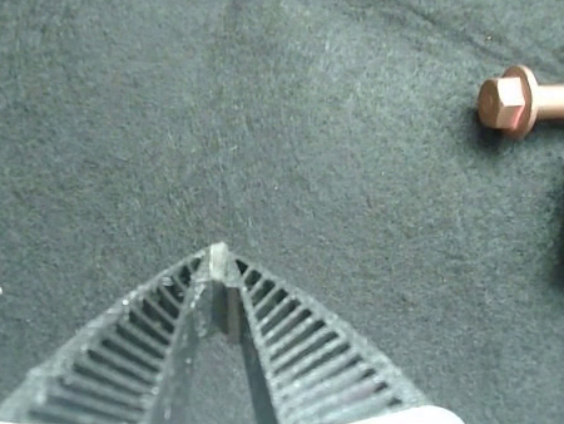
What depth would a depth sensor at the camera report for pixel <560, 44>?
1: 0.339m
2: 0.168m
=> 2
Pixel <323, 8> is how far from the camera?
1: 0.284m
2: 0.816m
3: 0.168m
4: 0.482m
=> 3
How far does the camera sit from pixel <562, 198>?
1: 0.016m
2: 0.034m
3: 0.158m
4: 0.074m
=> 3
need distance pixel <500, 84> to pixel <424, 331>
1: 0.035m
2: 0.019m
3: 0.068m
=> 3
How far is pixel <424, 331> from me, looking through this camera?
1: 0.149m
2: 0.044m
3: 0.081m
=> 1
